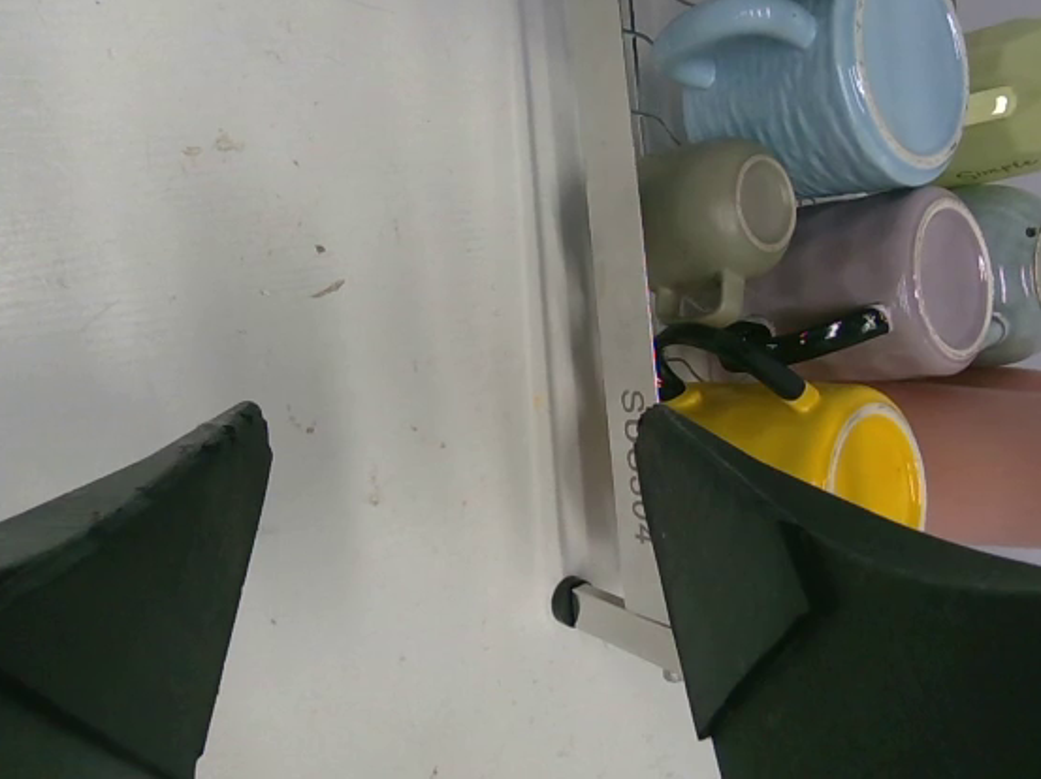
(1) Quick check: width of the small grey-beige mug @ (718, 200), in inches? Round it.
Solution: 2 inches
(2) How far is the small grey-beige mug @ (718, 200) from me, looking through this camera, in inches? Round it.
Solution: 11 inches
(3) Report the depth value at the yellow cup @ (840, 439). Use inches. Round it.
Solution: 10 inches
(4) Q: distance between the small grey-beige mug @ (718, 200) and the yellow cup @ (840, 439), in inches? Round it.
Solution: 4 inches
(5) In this picture, how far from the camera is the light blue mug @ (836, 72), in inches? Round it.
Solution: 11 inches
